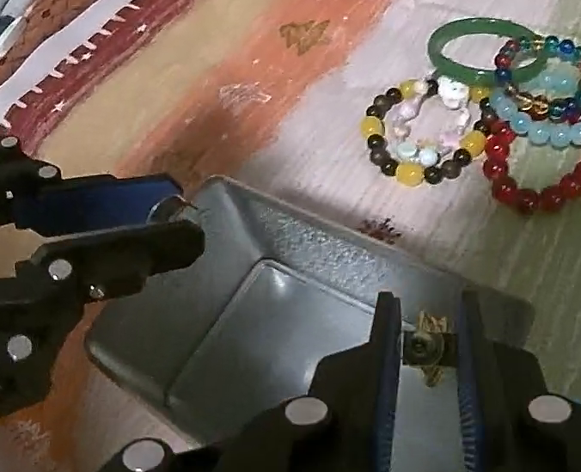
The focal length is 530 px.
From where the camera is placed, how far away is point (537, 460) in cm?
6.7

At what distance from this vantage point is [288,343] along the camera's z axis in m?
0.241

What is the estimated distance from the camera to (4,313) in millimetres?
120

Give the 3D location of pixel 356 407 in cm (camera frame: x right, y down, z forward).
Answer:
(1.0, 2.8, 8.4)

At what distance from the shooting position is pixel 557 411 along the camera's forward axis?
0.233 feet

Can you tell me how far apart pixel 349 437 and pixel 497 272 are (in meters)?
0.174

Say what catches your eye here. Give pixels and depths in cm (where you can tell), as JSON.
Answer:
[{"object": "grey metal tin", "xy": [224, 307], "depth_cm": 25.1}, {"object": "green bangle", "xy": [482, 45]}, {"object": "red bead bracelet", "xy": [551, 169]}]

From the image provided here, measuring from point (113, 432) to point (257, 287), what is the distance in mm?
107

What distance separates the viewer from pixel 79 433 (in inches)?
9.84

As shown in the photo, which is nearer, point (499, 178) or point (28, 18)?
point (499, 178)

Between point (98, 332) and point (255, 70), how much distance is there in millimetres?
225

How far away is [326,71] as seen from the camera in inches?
13.01

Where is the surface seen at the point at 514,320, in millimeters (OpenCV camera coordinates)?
(68, 27, 151)

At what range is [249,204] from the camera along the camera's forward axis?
21.5 centimetres

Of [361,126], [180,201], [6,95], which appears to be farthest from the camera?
[6,95]

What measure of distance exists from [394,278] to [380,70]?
0.176 m

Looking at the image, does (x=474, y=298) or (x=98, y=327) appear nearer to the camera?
(x=474, y=298)

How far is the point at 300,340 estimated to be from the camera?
24.0cm
